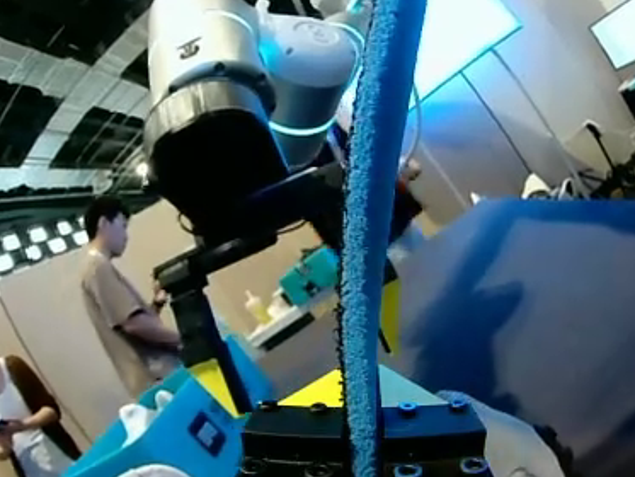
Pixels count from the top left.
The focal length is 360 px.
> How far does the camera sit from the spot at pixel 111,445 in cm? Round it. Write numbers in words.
fifty-three centimetres
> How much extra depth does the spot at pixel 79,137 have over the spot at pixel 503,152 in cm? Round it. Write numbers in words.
three hundred nine centimetres
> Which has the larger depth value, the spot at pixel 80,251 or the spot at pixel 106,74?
the spot at pixel 106,74
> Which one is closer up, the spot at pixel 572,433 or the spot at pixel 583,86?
the spot at pixel 572,433
